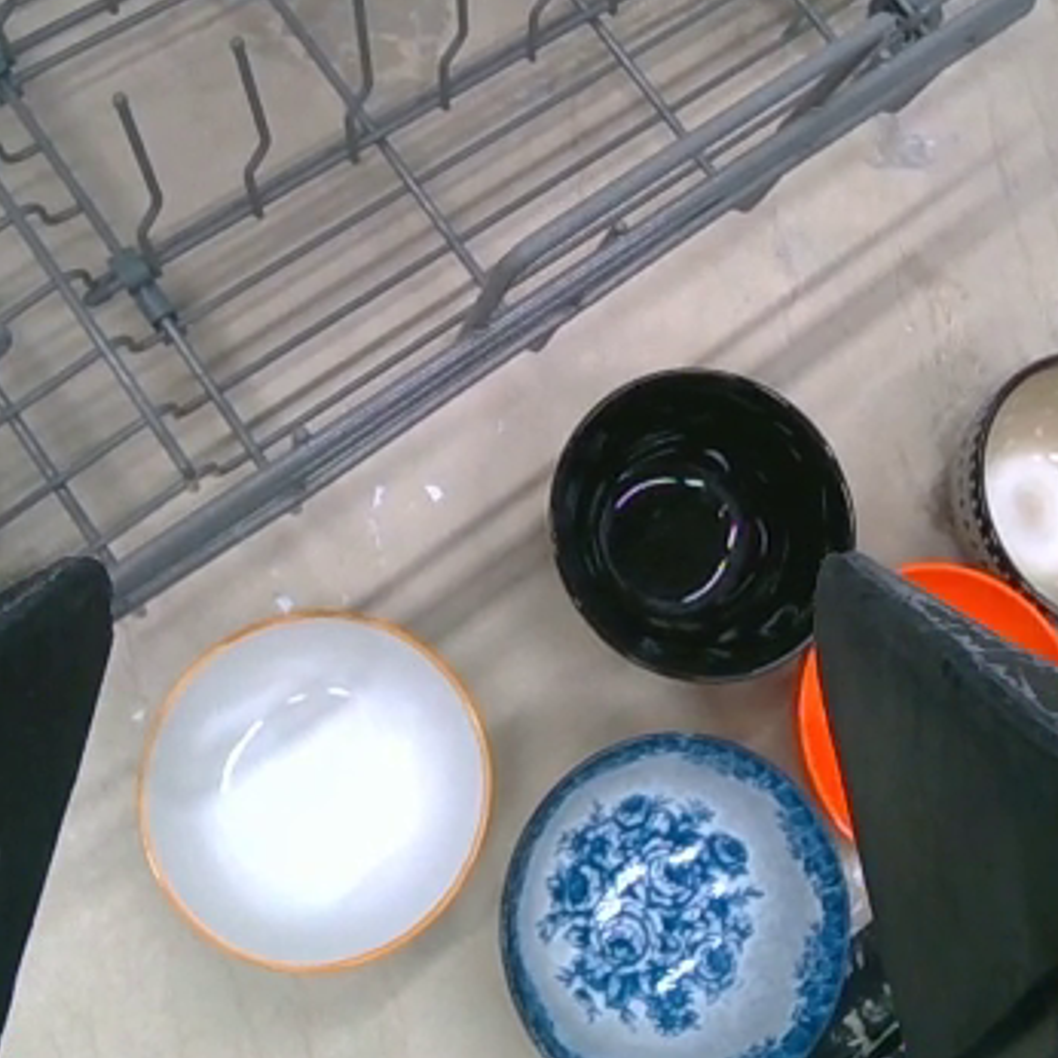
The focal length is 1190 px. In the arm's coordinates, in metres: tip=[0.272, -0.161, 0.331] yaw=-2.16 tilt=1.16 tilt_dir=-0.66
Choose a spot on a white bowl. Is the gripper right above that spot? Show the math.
White bowl: at (316, 756)
Spot straight below the gripper: (358, 715)
Offset right in the picture ~ -0.014 m
Offset up in the picture ~ -0.014 m
Picture right, in the arm's axes = (cos(yaw), sin(yaw)) = (cos(-2.16), sin(-2.16)) = (-0.556, -0.831)
Picture up, in the arm's axes = (-sin(yaw), cos(yaw)) = (0.831, -0.556)
Move = offset right * picture right + offset up * picture up = -0.014 * (-0.556, -0.831) + (-0.014) * (0.831, -0.556) = (-0.004, 0.019) m
Goal = tip + move = (0.272, -0.161) + (-0.004, 0.019) = (0.268, -0.142) m
Distance to move = sqrt((-0.004)**2 + 0.019**2) = 0.019 m
Lined up (within 0.02 m)? 0.019 < 0.02, so yes
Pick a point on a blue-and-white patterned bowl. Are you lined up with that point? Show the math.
Blue-and-white patterned bowl: at (677, 906)
Spot straight below the gripper: (358, 715)
Offset right in the picture ~ 0.120 m
Offset up in the picture ~ -0.066 m
Picture right, in the arm's axes = (cos(yaw), sin(yaw)) = (cos(-2.16), sin(-2.16)) = (-0.556, -0.831)
Picture up, in the arm's axes = (-sin(yaw), cos(yaw)) = (0.831, -0.556)
Move = offset right * picture right + offset up * picture up = 0.120 * (-0.556, -0.831) + (-0.066) * (0.831, -0.556) = (-0.122, -0.063) m
Goal = tip + move = (0.272, -0.161) + (-0.122, -0.063) = (0.150, -0.224) m
Distance to move = sqrt((-0.122)**2 + (-0.063)**2) = 0.137 m
Lined up (within 0.02 m)? 0.137 >= 0.02, so no
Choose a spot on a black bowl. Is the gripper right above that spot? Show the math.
Black bowl: at (698, 487)
Spot straight below the gripper: (358, 715)
Offset right in the picture ~ 0.129 m
Offset up in the picture ~ 0.088 m
Picture right, in the arm's axes = (cos(yaw), sin(yaw)) = (cos(-2.16), sin(-2.16)) = (-0.556, -0.831)
Picture up, in the arm's axes = (-sin(yaw), cos(yaw)) = (0.831, -0.556)
Move = offset right * picture right + offset up * picture up = 0.129 * (-0.556, -0.831) + 0.088 * (0.831, -0.556) = (0.001, -0.156) m
Goal = tip + move = (0.272, -0.161) + (0.001, -0.156) = (0.273, -0.317) m
Distance to move = sqrt(0.001**2 + (-0.156)**2) = 0.156 m
Lined up (within 0.02 m)? 0.156 >= 0.02, so no
